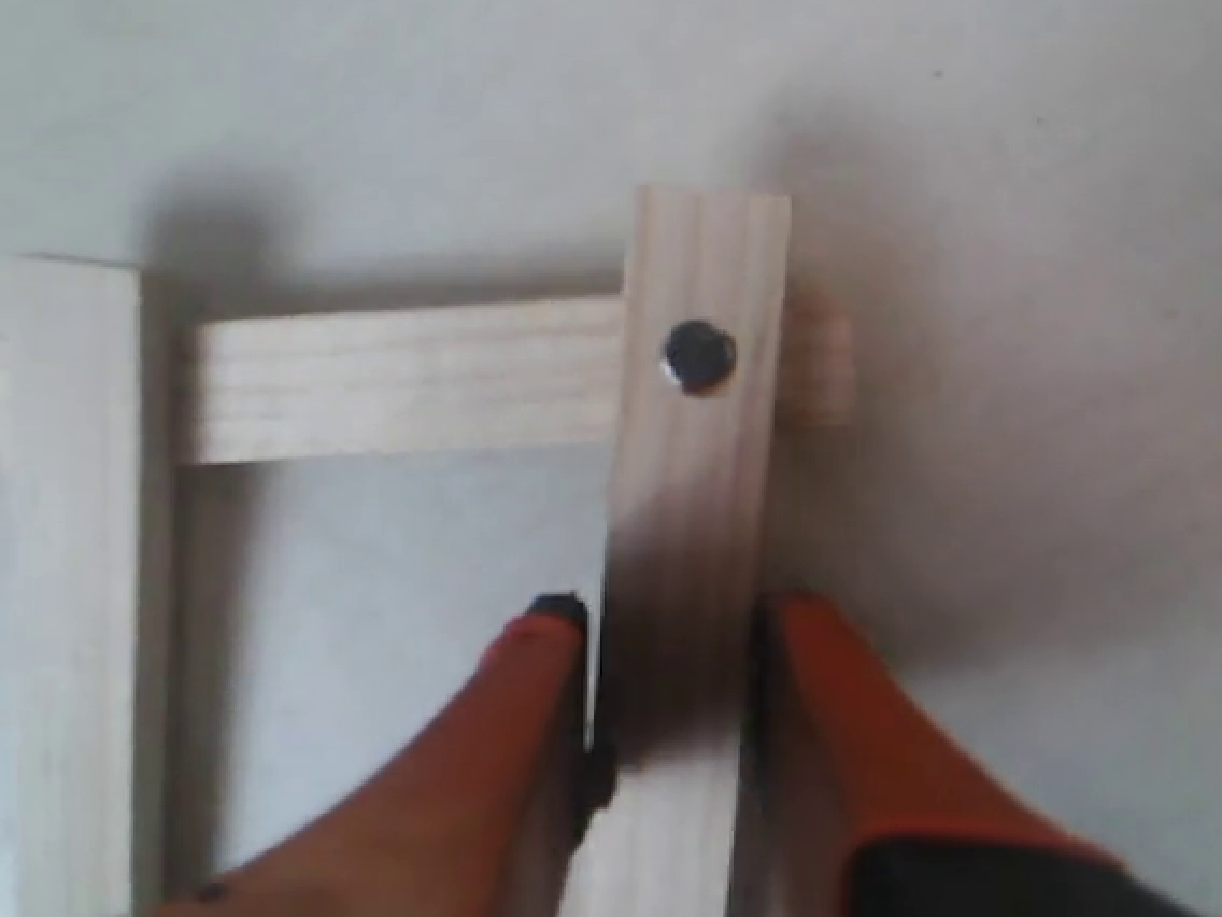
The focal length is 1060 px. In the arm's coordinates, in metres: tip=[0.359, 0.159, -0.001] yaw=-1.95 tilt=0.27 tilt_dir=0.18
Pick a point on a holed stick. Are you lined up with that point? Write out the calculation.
Holed stick: at (698, 457)
Going straight down, the gripper lands at: (680, 673)
Offset right in the image ≈ 0.002 m
Offset up in the image ≈ 0.025 m
Image right, in the arm's axes = (cos(yaw), sin(yaw)) = (cos(-1.95), sin(-1.95)) = (-0.370, -0.929)
Image up, in the arm's axes = (-sin(yaw), cos(yaw)) = (0.929, -0.370)
Move = offset right * image right + offset up * image up = 0.002 * (-0.370, -0.929) + 0.025 * (0.929, -0.370) = (0.022, -0.011) m
Target = tip + move = (0.359, 0.159) + (0.022, -0.011) = (0.381, 0.148) m
Length of the move = sqrt(0.022^2 + (-0.011)^2) = 0.025 m
Lined up (within 0.02 m)? 0.025 >= 0.02, so no
